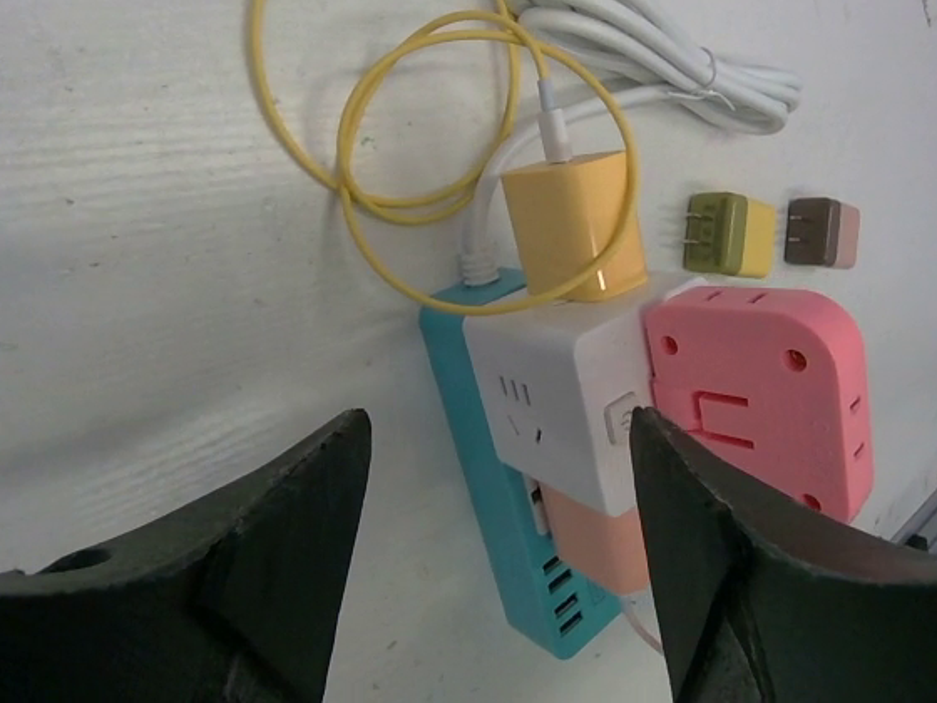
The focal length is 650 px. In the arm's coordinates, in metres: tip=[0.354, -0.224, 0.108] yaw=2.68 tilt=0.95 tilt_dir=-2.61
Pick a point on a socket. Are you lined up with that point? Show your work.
Socket: at (536, 392)
Spot straight below the gripper: (340, 357)
Gap right in the image ≈ 0.033 m
Gap up in the image ≈ -0.005 m
Image right, in the arm's axes = (cos(yaw), sin(yaw)) = (cos(2.68), sin(2.68)) = (-0.895, 0.445)
Image up, in the arm's axes = (-sin(yaw), cos(yaw)) = (-0.445, -0.895)
Move = gap right · image right + gap up · image up = 0.033 · (-0.895, 0.445) + (-0.005) · (-0.445, -0.895) = (-0.027, 0.019) m
Target = tip + move = (0.354, -0.224) + (-0.027, 0.019) = (0.327, -0.205) m
Length of the move = √((-0.027)² + 0.019²) = 0.033 m
Lined up (within 0.02 m)? 0.033 ≥ 0.02, so no
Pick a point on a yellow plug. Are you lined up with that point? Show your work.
Yellow plug: at (573, 226)
Spot straight below the gripper: (340, 357)
Gap right in the image ≈ 0.042 m
Gap up in the image ≈ 0.043 m
Image right, in the arm's axes = (cos(yaw), sin(yaw)) = (cos(2.68), sin(2.68)) = (-0.895, 0.445)
Image up, in the arm's axes = (-sin(yaw), cos(yaw)) = (-0.445, -0.895)
Move = gap right · image right + gap up · image up = 0.042 · (-0.895, 0.445) + 0.043 · (-0.445, -0.895) = (-0.057, -0.020) m
Target = tip + move = (0.354, -0.224) + (-0.057, -0.020) = (0.297, -0.244) m
Length of the move = √((-0.057)² + (-0.020)²) = 0.060 m
Lined up (within 0.02 m)? 0.060 ≥ 0.02, so no
